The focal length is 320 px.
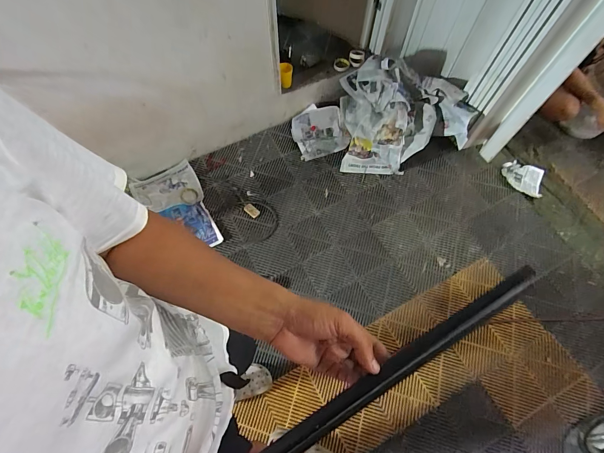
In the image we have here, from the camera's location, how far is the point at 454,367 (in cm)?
131.8

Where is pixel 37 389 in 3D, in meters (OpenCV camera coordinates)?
(-0.161, 0.099, 0.193)

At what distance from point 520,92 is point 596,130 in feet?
2.504

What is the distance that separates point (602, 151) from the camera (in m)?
1.719

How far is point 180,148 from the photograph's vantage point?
1.538 metres

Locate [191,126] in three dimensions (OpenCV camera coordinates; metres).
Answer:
(-0.520, -0.470, 1.485)

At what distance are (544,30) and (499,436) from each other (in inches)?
58.63

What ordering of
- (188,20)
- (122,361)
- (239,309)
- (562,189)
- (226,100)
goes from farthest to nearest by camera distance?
(562,189) → (226,100) → (188,20) → (239,309) → (122,361)

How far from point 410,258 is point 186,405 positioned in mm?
1321

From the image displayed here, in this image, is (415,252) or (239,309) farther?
(415,252)

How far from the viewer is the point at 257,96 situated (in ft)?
5.036

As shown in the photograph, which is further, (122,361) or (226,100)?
(226,100)

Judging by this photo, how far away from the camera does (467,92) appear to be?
144.3 centimetres

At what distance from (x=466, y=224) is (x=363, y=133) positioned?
68.9 centimetres

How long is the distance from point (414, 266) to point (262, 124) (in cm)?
103.9

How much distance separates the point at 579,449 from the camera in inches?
41.93

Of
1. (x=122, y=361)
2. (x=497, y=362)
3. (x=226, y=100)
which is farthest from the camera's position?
(x=226, y=100)

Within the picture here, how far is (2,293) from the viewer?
0.184 m

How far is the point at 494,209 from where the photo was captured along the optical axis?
1589 mm

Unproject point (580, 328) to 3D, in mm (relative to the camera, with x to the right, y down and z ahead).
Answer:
(1196, 438, 1359)

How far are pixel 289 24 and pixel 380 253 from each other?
58.44 inches

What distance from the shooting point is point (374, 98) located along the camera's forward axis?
1624 mm

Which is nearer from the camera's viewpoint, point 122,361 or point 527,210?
point 122,361
